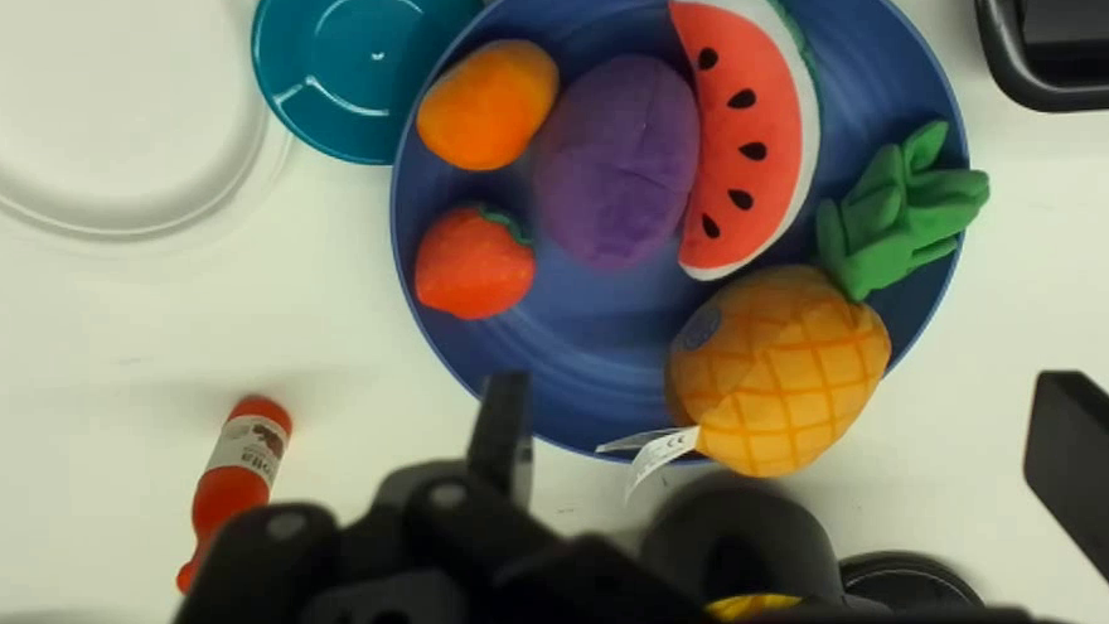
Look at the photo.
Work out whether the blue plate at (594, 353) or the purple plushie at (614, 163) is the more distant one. Probably the blue plate.
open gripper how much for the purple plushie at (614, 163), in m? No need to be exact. 0.06 metres, roughly.
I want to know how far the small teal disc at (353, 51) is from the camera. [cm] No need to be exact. Depth: 39 centimetres.
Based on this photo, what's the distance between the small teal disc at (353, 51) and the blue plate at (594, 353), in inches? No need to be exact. That's roughly 7 inches.
